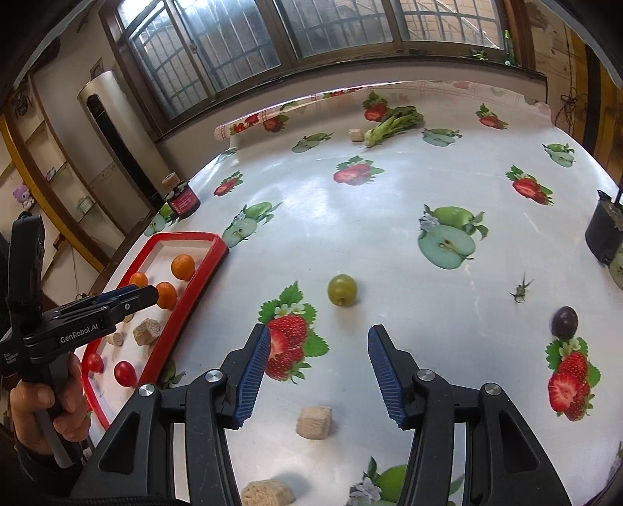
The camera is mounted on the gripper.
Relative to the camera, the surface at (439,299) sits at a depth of 18 centimeters.
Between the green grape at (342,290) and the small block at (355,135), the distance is 33 centimeters.
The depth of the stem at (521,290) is 15 centimeters.
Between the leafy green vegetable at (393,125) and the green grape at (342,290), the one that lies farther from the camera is the leafy green vegetable.
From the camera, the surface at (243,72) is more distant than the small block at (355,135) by 79 centimeters.
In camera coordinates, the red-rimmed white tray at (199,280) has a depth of 25 centimeters.
